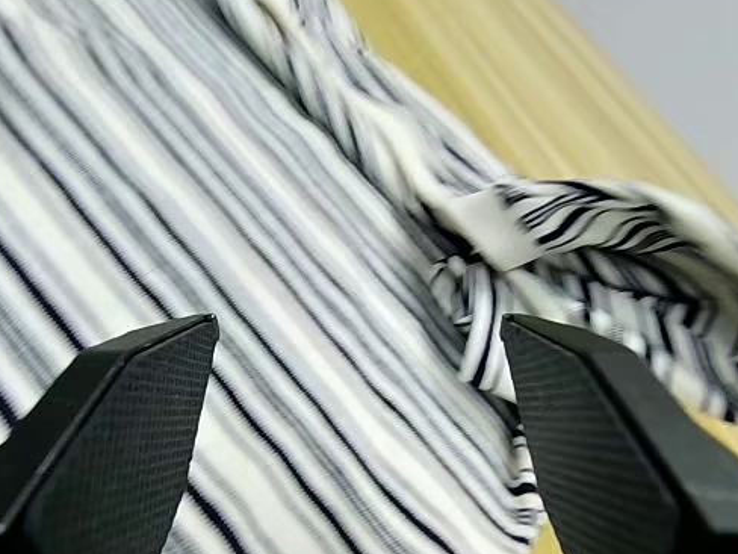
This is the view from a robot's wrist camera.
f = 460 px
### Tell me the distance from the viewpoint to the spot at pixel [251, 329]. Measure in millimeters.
174 mm

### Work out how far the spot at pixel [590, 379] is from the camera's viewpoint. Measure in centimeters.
6.5 cm

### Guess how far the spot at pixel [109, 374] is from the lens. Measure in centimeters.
6.4 cm

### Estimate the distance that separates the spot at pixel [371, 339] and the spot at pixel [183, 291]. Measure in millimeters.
76 mm

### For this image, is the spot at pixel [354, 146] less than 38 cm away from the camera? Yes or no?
yes

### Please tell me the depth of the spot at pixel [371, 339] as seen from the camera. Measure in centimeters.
19.3 cm

